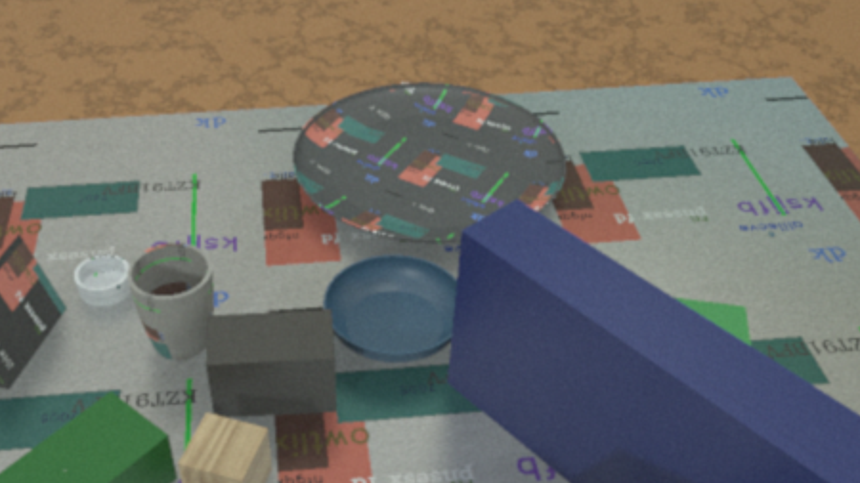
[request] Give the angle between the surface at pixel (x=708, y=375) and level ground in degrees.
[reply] About 0°
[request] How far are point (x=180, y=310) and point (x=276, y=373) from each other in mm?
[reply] About 65 millimeters
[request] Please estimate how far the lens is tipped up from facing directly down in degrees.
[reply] About 50°
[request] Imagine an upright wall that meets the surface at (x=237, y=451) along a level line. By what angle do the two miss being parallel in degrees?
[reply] About 90°
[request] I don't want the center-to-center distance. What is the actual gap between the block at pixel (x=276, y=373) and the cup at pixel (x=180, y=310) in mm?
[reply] About 10 millimeters
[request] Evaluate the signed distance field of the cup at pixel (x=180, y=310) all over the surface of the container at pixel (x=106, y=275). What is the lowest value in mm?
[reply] About 32 millimeters
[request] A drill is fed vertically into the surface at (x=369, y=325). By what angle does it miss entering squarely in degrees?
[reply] About 0°
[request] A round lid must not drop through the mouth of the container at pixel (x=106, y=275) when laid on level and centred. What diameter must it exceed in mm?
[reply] About 29 millimeters
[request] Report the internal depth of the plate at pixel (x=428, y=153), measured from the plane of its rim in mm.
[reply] About 12 millimeters
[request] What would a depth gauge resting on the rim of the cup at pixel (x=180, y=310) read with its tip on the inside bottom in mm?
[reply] About 51 millimeters
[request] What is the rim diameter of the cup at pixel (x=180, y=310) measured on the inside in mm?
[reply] About 42 millimeters
